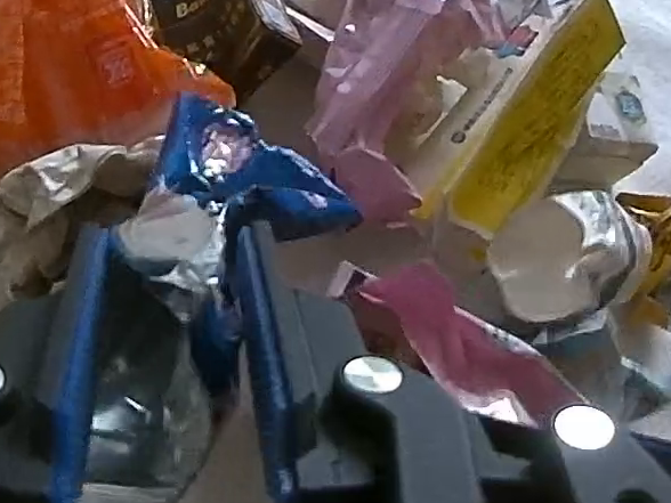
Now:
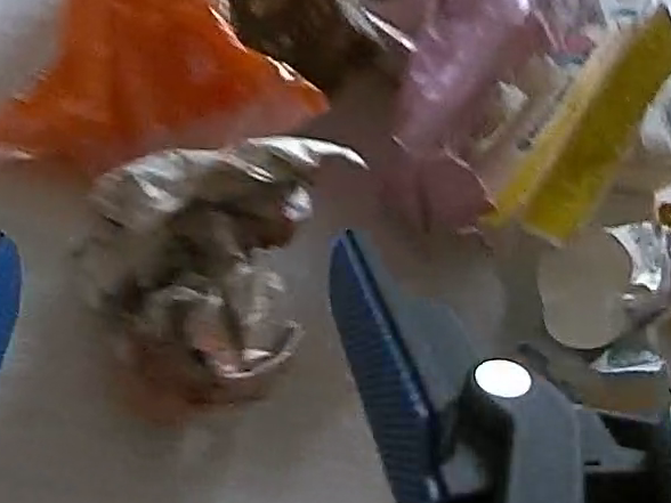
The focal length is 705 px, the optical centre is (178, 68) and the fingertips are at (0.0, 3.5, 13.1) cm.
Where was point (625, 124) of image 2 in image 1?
[563, 113]
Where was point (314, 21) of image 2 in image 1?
[232, 19]
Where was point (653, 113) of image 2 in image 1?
[601, 101]
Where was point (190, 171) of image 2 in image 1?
[83, 163]
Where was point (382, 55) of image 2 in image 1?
[301, 51]
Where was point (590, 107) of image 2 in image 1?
[521, 97]
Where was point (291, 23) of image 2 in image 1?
[214, 23]
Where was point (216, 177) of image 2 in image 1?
[113, 169]
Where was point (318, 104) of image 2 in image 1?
[228, 100]
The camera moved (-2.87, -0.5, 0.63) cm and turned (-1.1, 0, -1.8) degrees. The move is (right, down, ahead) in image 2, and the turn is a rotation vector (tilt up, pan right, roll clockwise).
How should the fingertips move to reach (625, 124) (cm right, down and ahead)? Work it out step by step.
Same point in image 1: (563, 113)
Lens distortion: too large to triangulate
Estimated depth ≈ 23.7 cm
Right of the camera ≈ 17.7 cm
Down from the camera ≈ 2.2 cm
From the fingertips = (right, down, depth) - fingertips = (17.7, 2.2, 23.7) - (0.0, 3.5, 13.1) = (17.7, -1.3, 10.6) cm
If I closed now, would that point be between the fingertips? no
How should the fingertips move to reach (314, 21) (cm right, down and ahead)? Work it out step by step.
Same point in image 1: (232, 19)
Lens distortion: small
Without the rotation = (232, 19) rotated by (1.1, 0, 1.8) degrees = (234, 7)
Disparity in x = 234 - 314 = -80 px
Pixels from centre = 234 - 178 = 56 px
Depth = (focal length × move right - pixels from centre × move ahead) / disparity = (705 × (-2.87) - 56 × 0.63) / (-80) = (-2023.35 - 35.28) / (-80) = -2058.63 / (-80) = 25.7 cm
Right of the camera = (x - centre x) × depth / focal length = (314 - 178) × 25.7 / 705 = 5.0 cm
Down from the camera = (y - centre y) × depth / focal length = (21 - 68) × 25.7 / 705 = -1.7 cm
From the fingertips = (right, down, depth) - fingertips = (5.0, -1.7, 25.7) - (0.0, 3.5, 13.1) = (5.0, -5.2, 12.6) cm
If I closed now, would that point be between the fingertips? no
